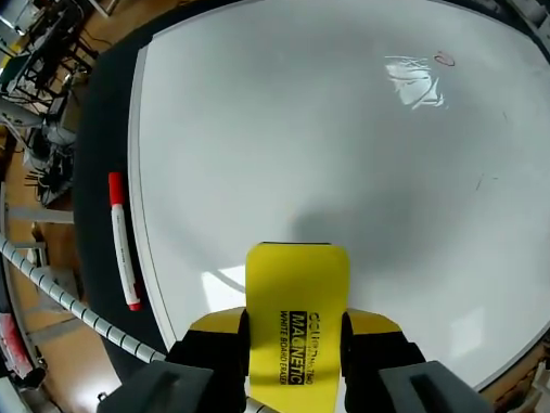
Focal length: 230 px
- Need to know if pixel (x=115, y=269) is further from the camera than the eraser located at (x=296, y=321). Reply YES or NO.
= YES.
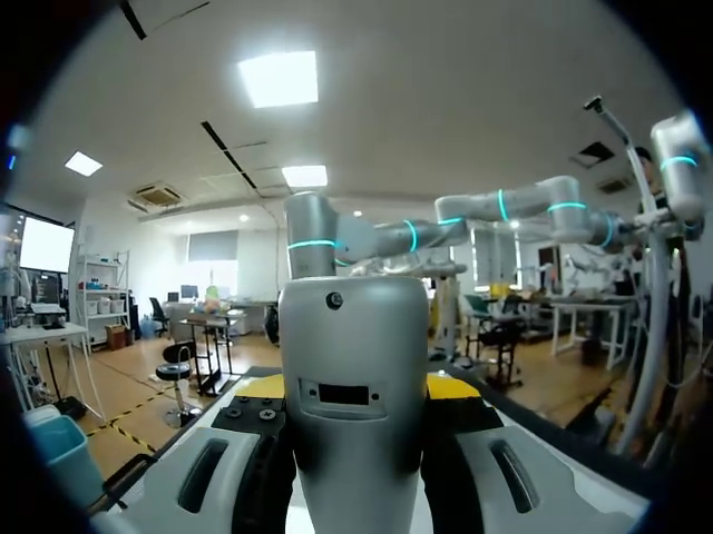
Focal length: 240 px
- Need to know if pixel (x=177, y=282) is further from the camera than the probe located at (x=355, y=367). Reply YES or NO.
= YES.
